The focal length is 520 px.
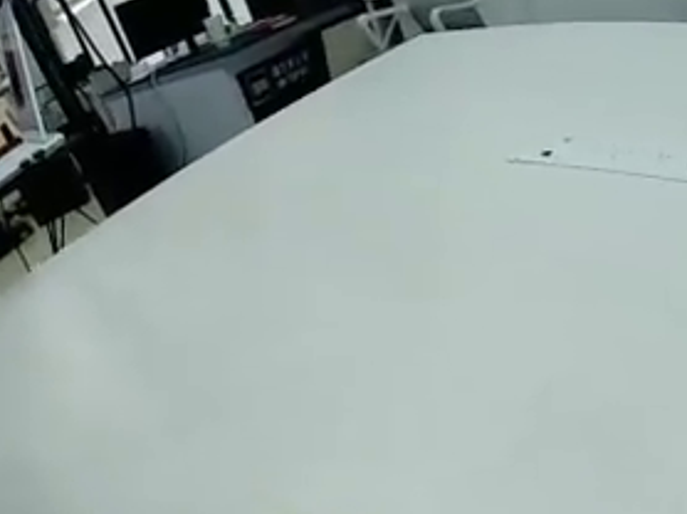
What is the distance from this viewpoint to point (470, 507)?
18.6cm

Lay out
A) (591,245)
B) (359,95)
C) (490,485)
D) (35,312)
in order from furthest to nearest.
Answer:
(359,95) > (35,312) > (591,245) > (490,485)

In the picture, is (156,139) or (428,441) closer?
(428,441)

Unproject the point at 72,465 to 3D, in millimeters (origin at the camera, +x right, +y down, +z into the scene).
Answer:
(-153, 123, 256)

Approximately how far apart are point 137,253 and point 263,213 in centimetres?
13.6

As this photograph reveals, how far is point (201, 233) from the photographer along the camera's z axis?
0.488m

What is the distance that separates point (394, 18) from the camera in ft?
7.461

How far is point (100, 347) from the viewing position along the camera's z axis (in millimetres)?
361

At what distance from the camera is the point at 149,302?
40.1 cm

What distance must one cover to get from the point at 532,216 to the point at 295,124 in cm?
44.8

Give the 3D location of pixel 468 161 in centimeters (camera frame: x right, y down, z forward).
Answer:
(11.4, -8.4, 45.6)

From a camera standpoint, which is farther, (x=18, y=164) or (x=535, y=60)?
(x=535, y=60)

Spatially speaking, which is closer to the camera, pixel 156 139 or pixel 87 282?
pixel 87 282

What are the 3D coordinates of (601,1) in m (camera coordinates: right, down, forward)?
(0.550, -0.506, 0.876)

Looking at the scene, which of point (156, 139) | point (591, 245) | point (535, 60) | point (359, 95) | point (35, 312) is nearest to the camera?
point (591, 245)

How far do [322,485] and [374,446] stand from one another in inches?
1.17

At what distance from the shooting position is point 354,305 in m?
0.324

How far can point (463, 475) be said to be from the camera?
0.658ft

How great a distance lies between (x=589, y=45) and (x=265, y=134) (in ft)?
1.706

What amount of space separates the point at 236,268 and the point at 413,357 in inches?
7.53

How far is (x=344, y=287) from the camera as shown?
1.129 feet

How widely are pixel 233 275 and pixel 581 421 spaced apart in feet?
0.914

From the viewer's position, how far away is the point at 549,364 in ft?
0.781
